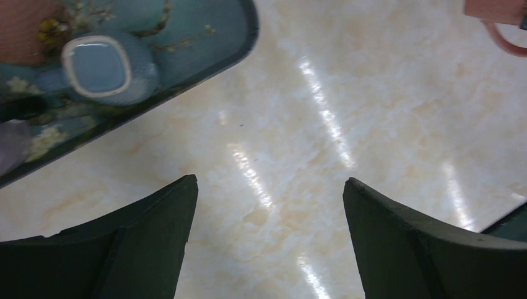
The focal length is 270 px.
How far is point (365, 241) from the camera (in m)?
0.115
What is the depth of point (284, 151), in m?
0.341
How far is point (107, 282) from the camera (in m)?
0.068
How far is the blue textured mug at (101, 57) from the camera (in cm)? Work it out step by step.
Actual size ~ 5.1 cm
Edge pixels: (93, 100), (107, 31)
Size in pixels = sqrt((107 - 93)**2 + (100 - 31)**2) = 70 px
Depth = focal length * actual size / size in pixels = 270 * 5.1 / 70 = 19.7 cm
